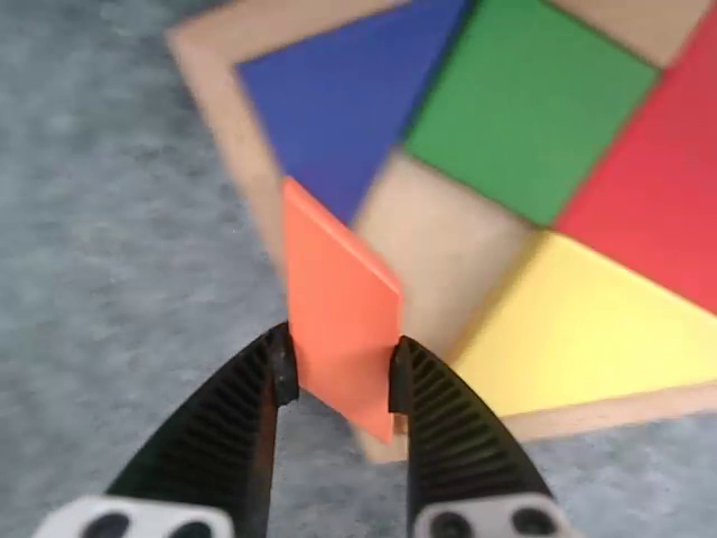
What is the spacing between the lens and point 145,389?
6.00 inches

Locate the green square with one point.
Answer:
(527,101)

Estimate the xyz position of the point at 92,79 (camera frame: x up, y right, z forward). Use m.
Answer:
(0.042, -0.061, 0.113)

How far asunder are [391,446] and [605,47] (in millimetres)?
119

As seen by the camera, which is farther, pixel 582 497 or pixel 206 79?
pixel 582 497

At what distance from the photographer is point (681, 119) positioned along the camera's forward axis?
0.358 ft

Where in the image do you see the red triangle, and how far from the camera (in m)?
(655, 202), 0.117 m

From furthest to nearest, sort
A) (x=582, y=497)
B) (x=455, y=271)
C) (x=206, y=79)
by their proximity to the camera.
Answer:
(x=582, y=497), (x=455, y=271), (x=206, y=79)

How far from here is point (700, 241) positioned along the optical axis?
121 millimetres

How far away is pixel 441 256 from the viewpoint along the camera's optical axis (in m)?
0.129

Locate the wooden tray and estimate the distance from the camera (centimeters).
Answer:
(219, 101), 11.1 centimeters

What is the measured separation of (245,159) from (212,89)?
0.016 meters

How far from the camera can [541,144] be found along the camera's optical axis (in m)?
0.111

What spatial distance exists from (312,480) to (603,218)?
11.9cm

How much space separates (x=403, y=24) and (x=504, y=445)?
8.4 cm

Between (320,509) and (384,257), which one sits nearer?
(384,257)

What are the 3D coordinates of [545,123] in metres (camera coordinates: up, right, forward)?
(0.031, 0.038, 0.109)

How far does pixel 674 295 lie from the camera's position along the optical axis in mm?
127

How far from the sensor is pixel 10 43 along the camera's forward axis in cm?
11.0

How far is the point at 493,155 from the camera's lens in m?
0.113

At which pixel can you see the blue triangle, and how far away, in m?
(337, 101), 0.110 m

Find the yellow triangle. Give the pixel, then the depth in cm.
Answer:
(571,325), 13.2 cm
